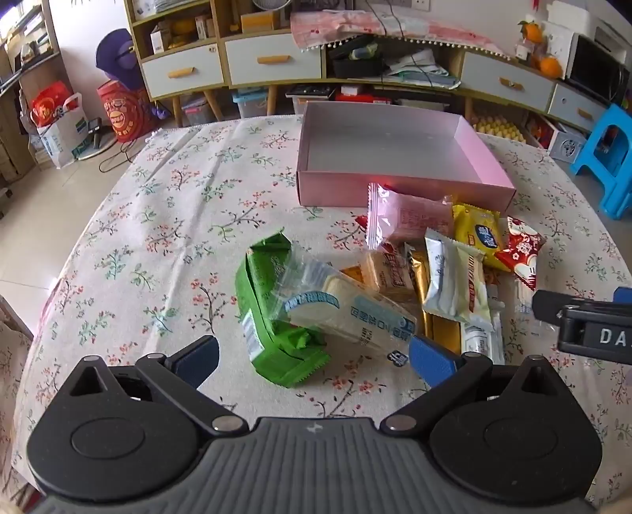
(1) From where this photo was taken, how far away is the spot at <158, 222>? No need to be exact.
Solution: 309 millimeters
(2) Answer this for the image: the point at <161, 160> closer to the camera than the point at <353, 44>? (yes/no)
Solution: yes
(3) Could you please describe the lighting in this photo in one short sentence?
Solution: The scene is brightly and fairly evenly lit.
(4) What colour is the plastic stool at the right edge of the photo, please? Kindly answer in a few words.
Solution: Bright blue
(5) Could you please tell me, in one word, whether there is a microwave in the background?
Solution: Yes
